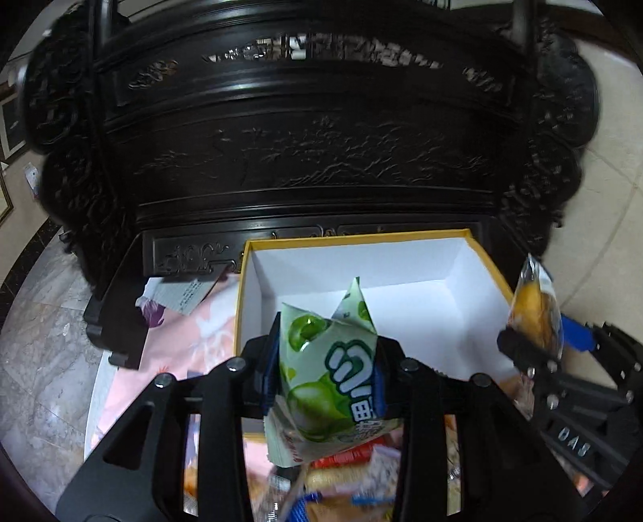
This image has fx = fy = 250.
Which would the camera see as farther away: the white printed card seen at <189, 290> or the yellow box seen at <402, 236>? The white printed card.
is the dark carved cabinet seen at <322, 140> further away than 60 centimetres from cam no
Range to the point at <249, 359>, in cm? It's about 8.2 centimetres away.
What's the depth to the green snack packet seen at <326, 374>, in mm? Depth: 80 millimetres.
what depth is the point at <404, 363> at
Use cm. 7.8 centimetres from the camera.
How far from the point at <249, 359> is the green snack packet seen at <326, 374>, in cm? About 2.8 centimetres, straight-line.
